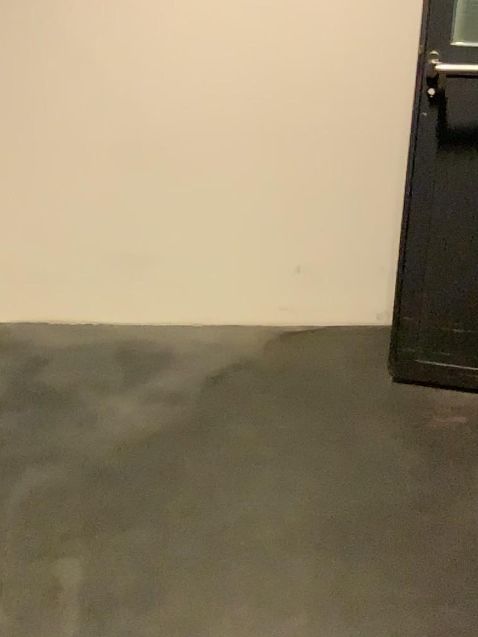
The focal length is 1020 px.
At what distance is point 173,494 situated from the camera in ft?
8.84

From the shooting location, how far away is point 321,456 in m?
2.88

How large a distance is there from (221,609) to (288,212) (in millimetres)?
1660

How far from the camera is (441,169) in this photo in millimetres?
3003

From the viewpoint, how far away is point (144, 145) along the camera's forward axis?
3465 mm

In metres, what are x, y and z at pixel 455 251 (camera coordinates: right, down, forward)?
(0.65, -0.20, 3.08)

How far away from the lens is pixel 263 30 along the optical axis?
10.9ft

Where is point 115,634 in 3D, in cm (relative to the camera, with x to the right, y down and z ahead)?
(-27, 68, 219)

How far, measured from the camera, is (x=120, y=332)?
3660mm

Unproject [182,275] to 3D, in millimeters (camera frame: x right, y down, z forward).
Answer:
(-201, -155, 3659)

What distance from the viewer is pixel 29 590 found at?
232 cm

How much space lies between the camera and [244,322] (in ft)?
12.2

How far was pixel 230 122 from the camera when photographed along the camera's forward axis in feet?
11.3
